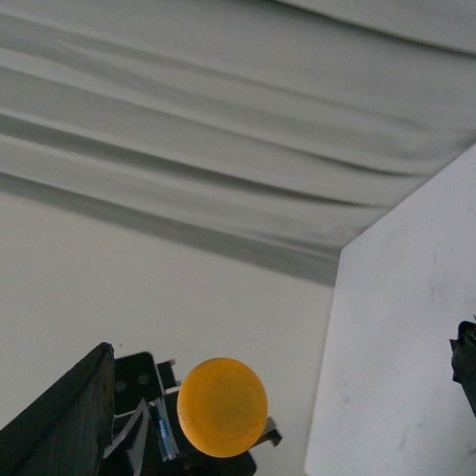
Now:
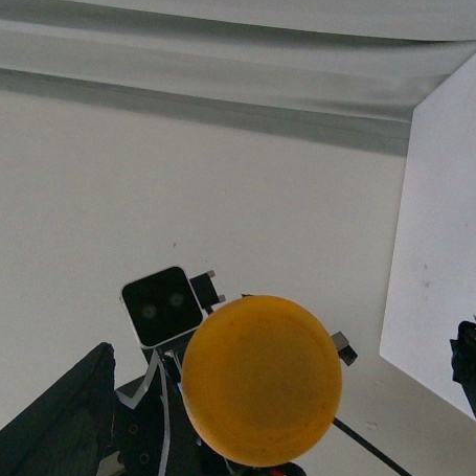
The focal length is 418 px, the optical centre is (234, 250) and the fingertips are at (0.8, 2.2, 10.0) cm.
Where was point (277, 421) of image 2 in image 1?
[230, 428]
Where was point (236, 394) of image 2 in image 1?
[209, 410]
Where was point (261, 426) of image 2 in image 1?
[221, 430]
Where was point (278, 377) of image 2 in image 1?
[233, 403]
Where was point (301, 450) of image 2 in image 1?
[241, 448]
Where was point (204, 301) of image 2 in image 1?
[165, 383]
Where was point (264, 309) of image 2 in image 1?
[228, 365]
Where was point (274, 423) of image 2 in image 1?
[229, 429]
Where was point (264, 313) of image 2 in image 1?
[228, 367]
